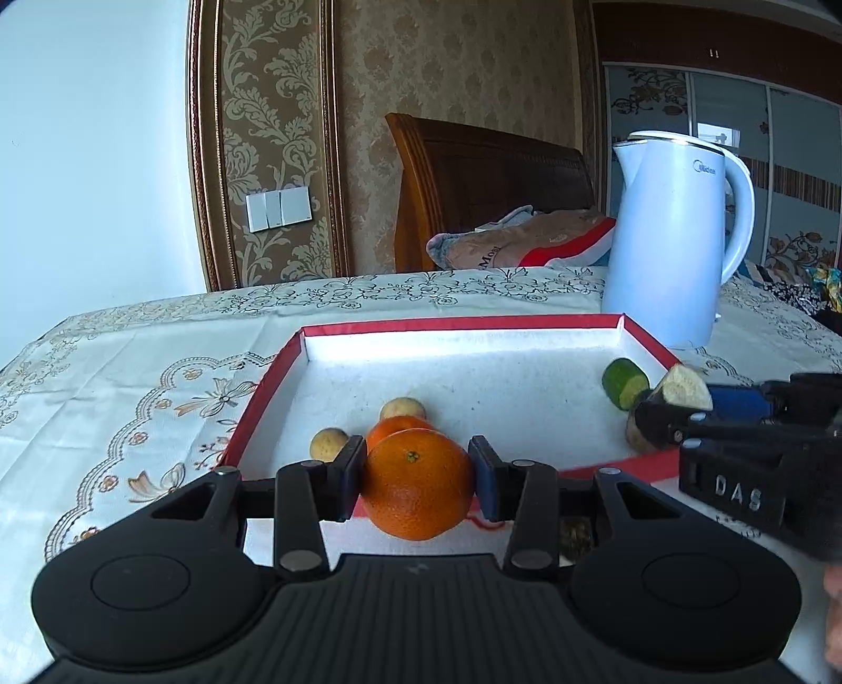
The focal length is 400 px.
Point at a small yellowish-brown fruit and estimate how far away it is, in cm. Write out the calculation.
Pixel: (404, 404)
Endpoints: (381, 408), (424, 408)
Apparent size = 424 - 381 = 43 px
Physical size ≈ 2.8 cm
Depth = focal length × physical size / apparent size = 400 × 2.8 / 43 = 26.0 cm
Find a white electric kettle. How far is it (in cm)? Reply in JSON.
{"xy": [668, 269], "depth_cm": 35.1}
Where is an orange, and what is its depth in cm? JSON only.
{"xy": [416, 488], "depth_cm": 12.1}
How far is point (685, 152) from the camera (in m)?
0.296
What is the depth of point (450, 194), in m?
1.239
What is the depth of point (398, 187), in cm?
123.5
